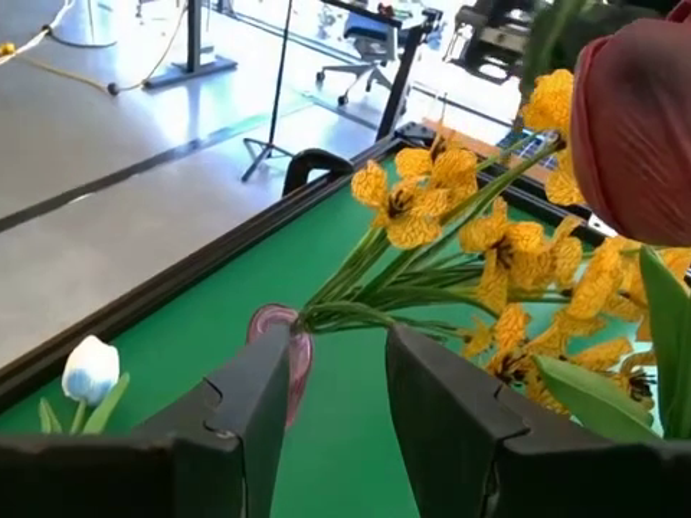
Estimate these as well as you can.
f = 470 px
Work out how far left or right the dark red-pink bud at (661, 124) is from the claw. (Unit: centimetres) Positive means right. 6.0
